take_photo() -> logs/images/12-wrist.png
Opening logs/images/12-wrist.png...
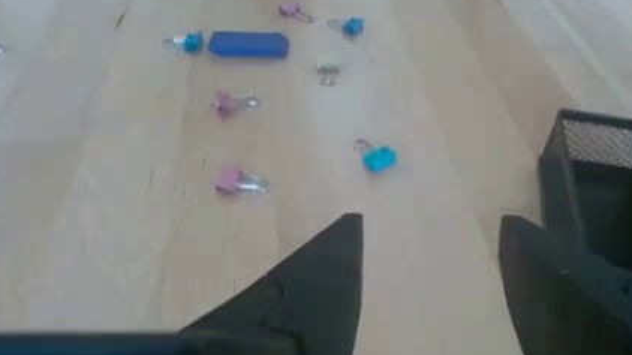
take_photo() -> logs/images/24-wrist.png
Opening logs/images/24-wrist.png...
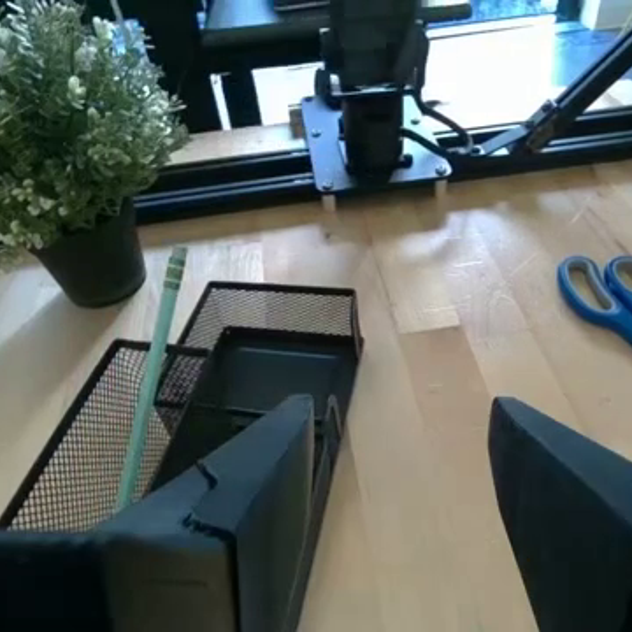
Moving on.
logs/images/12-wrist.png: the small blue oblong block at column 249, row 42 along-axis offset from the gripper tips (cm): 23
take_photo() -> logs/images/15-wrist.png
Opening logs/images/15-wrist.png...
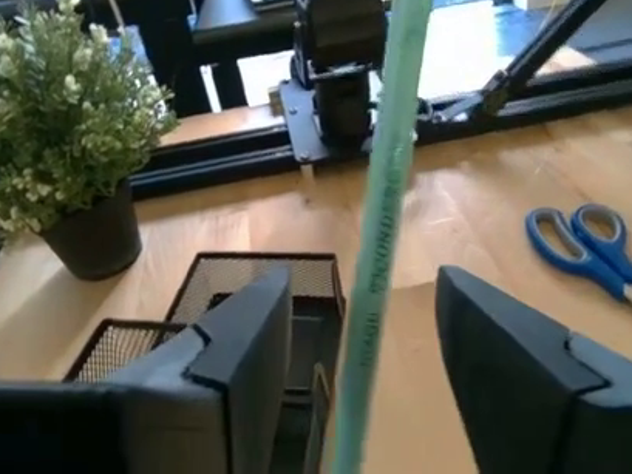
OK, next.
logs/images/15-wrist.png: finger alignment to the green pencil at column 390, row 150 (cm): 0 to the right and 3 up
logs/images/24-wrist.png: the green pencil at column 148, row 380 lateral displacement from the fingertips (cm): 11 to the left
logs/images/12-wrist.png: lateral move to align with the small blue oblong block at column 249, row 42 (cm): 10 to the left
